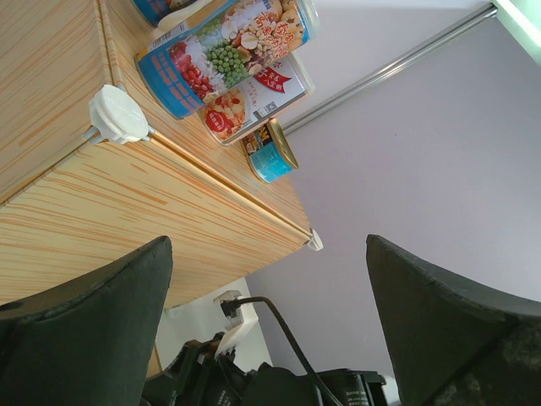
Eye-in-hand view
Input: Keeping the blue can near (271,158) where it is, which way must the tall can near (188,68) be moved to reach it, right or left?
Output: right
Input: To get to the tall can near (188,68), which way along the depth axis does the blue can near (271,158) move, closer to the camera or farther from it?
Output: closer
Input: The direction from the tall can near (188,68) to the blue can near (271,158) in the image: down or up?
Output: down
